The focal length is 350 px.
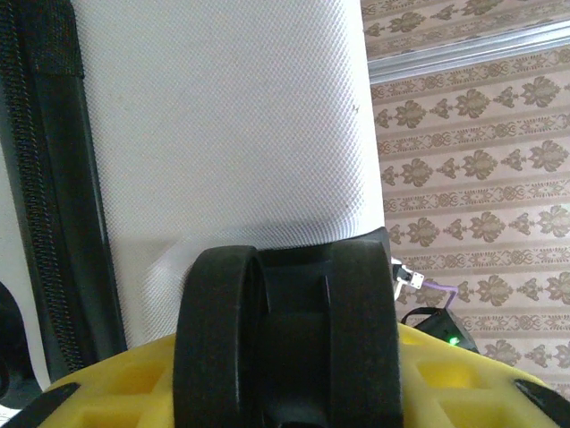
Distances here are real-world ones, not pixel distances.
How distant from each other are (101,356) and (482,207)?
2.674 feet

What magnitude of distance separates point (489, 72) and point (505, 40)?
6.6cm

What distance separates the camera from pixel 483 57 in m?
0.78

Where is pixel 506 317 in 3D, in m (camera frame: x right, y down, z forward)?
(0.480, 0.224, 0.744)

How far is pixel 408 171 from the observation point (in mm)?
817

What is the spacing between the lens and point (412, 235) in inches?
31.77

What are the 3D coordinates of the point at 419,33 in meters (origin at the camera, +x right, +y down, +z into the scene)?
(0.282, -0.378, 0.723)

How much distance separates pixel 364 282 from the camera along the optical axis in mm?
65

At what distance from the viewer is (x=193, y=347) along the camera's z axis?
6.0 cm

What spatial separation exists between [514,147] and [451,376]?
84.8 centimetres

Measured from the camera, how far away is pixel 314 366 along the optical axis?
68mm

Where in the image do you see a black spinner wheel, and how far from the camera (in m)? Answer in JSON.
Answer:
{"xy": [285, 339], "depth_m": 0.072}

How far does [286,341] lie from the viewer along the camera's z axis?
7.2cm

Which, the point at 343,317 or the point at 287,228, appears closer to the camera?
the point at 343,317

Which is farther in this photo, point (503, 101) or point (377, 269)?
point (503, 101)

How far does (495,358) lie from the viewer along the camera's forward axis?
74.7cm

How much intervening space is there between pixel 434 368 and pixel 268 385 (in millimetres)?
34

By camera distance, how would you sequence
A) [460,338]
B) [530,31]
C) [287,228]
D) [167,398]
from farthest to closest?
1. [530,31]
2. [460,338]
3. [287,228]
4. [167,398]
